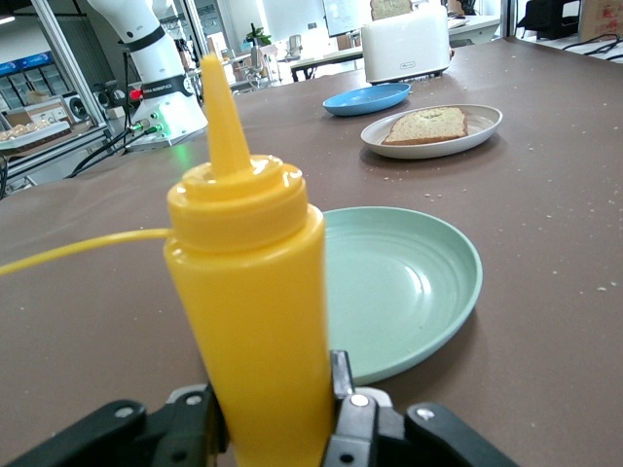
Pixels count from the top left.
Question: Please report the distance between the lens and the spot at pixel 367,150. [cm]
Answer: 58.9

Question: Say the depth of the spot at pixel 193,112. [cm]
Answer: 100.3

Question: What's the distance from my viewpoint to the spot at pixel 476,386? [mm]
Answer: 200

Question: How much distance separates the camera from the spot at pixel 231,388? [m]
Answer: 0.101

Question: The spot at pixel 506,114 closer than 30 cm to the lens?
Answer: No.

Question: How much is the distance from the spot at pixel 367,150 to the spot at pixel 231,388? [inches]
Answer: 20.8

